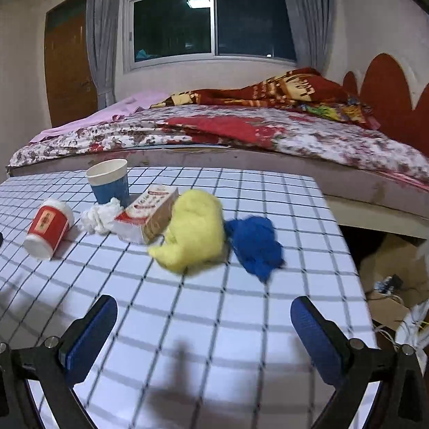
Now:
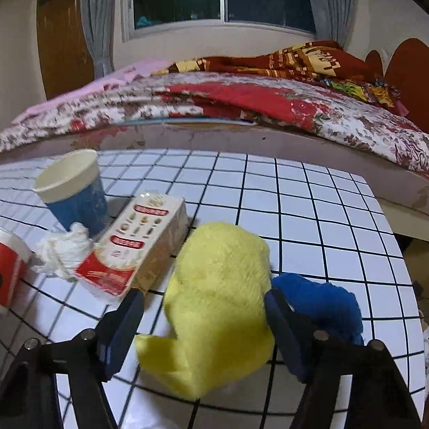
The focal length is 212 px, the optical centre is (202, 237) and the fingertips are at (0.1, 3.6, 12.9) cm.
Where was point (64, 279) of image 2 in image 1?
[100, 233]
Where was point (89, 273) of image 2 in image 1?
[123, 219]
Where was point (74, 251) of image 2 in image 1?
[112, 211]
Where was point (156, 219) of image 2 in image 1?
[161, 196]
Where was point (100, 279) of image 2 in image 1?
[129, 221]
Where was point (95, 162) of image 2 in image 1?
[126, 165]
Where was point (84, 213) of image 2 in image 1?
[117, 194]
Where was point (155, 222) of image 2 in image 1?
[160, 197]
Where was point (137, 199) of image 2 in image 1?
[149, 188]
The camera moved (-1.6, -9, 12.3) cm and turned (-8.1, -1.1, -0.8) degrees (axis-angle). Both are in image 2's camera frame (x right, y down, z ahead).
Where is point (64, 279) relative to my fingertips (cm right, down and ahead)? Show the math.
In image 1: (100, 233)
Lens distortion: too large to triangulate
Depth ≈ 16.9 cm
Right of the camera ≈ -13.2 cm
Down from the camera ≈ 4.0 cm
Offset = (right, down, depth) − fingertips = (-13.2, 4.0, 16.9) − (0.1, 3.6, 12.9) = (-13.3, 0.4, 4.0) cm
Between the fingers? no
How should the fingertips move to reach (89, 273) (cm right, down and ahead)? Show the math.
In image 1: (123, 219)
Lens distortion: large, but it mostly cancels out here
Corrected for the turn = (123, 219) rotated by (8.1, 1.1, 0.8) degrees = (126, 187)
Parallax in y = 187 − 273 = -86 px
Pixels from centre = 187 − 237 = -50 px
Depth = (focal length × move down − pixels from centre × move ahead) / parallax = (212 × (-9) − (-50) × 12.3) / (-86) = (-1908 − (-615)) / (-86) = -1293 / (-86) = 15.0 cm
Right of the camera ≈ -9.0 cm
Down from the camera ≈ 2.9 cm
Offset = (right, down, depth) − fingertips = (-9.0, 2.9, 15.0) − (0.1, 3.6, 12.9) = (-9.1, -0.7, 2.1) cm
Between the fingers? no
